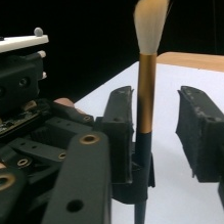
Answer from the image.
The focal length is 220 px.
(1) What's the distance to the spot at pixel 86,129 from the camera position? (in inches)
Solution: 6.3 in
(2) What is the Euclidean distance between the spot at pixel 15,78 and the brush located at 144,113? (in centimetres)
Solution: 11.3 cm
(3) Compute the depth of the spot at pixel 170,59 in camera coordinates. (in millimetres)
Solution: 585 mm
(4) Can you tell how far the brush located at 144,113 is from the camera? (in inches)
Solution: 3.5 in
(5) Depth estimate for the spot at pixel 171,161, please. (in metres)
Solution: 0.285 m
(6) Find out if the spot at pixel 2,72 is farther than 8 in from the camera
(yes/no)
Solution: no
